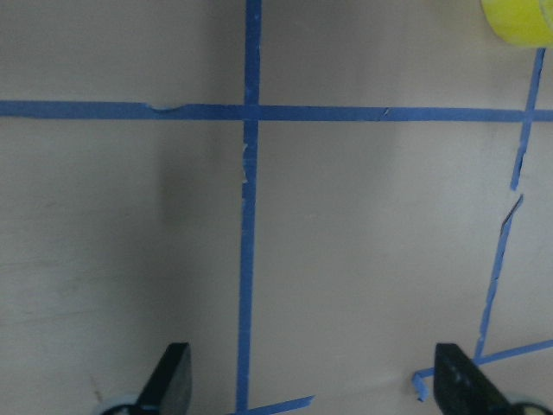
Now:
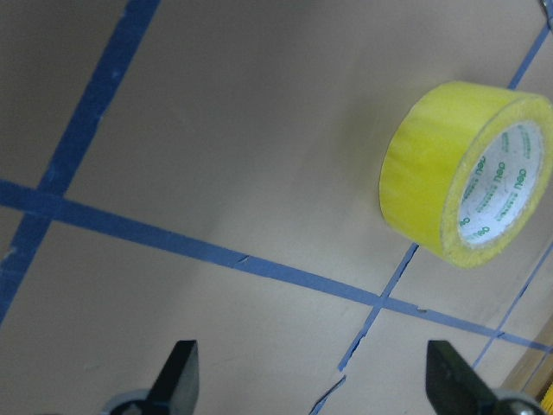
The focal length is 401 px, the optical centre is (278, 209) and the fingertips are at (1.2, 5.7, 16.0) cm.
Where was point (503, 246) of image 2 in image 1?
out of view
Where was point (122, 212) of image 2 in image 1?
[294, 102]
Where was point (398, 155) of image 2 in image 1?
out of view
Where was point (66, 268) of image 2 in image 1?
[276, 149]
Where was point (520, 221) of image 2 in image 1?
out of view
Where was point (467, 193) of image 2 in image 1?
out of view
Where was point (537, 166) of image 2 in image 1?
out of view
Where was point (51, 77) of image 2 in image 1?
[226, 34]
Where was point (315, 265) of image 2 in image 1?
[450, 100]
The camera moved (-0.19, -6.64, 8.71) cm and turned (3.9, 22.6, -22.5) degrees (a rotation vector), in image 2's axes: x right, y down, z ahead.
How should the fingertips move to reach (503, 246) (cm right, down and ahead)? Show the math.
Same point in image 1: out of view, so can't triangulate
Depth ~ 28.5 cm
Right of the camera = (x - centre x) * depth / focal length = (503 - 278) * 28.5 / 401 = 16.0 cm
Down from the camera = (y - centre y) * depth / focal length = (246 - 209) * 28.5 / 401 = 2.6 cm
Offset = (right, down, depth) - fingertips = (16.0, 2.6, 28.5) - (1.2, 5.7, 16.0) = (14.8, -3.1, 12.5) cm
Would the fingertips close on that exact spot? no
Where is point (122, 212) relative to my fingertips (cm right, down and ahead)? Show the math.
Same point in image 1: (294, 102)
Lens distortion: small
Without the rotation = (294, 102) rotated by (-3.9, -22.6, 22.5) degrees = (172, 109)
Disparity in y = 109 - 212 = -103 px
Pixels from centre = 109 - 209 = -100 px
Depth = (focal length * move down - pixels from centre * move ahead) / disparity = (401 * (-6.64) - (-100) * 8.71) / (-103) = (-2662.64 - (-871)) / (-103) = -1791.64 / (-103) = 17.4 cm
Right of the camera = (x - centre x) * depth / focal length = (122 - 278) * 17.4 / 401 = -6.8 cm
Down from the camera = (y - centre y) * depth / focal length = (212 - 209) * 17.4 / 401 = 0.1 cm
Offset = (right, down, depth) - fingertips = (-6.8, 0.1, 17.4) - (1.2, 5.7, 16.0) = (-8.0, -5.6, 1.4) cm
Would the fingertips close on that exact spot? no
